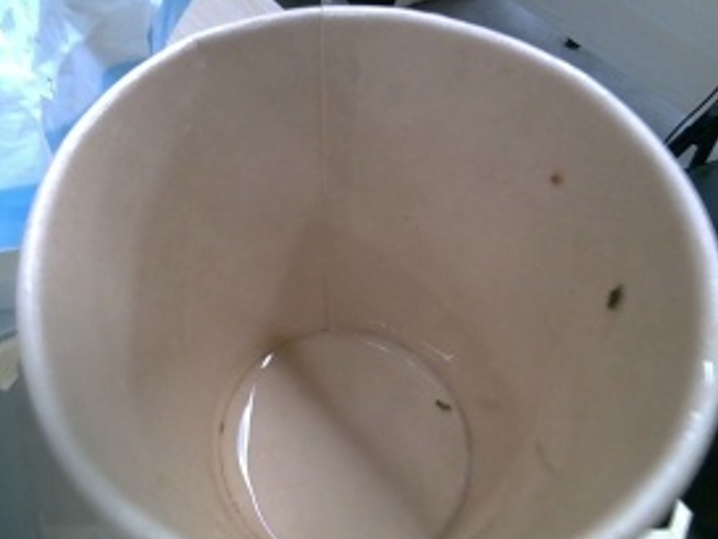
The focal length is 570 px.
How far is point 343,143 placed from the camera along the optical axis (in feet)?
0.397

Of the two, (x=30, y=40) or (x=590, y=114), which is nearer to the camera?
(x=590, y=114)

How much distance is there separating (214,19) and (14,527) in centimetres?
57.5

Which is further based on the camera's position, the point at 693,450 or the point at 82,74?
the point at 82,74

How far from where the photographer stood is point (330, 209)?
0.447 feet

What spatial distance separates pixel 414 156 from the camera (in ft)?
0.389

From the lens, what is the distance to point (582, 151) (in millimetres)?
91

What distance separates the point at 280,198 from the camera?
0.128 m

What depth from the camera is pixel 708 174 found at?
97.4cm

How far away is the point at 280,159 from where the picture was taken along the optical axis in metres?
0.119

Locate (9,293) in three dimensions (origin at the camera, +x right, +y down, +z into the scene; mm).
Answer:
(-184, 13, 279)

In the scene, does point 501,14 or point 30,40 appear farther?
point 501,14

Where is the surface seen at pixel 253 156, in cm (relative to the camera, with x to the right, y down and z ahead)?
(-2.2, -2.3, 11.4)

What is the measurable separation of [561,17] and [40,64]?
5.555 feet

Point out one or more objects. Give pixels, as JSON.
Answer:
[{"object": "cup", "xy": [369, 314]}]

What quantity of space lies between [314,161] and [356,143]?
1.0 centimetres

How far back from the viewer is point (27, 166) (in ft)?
0.498
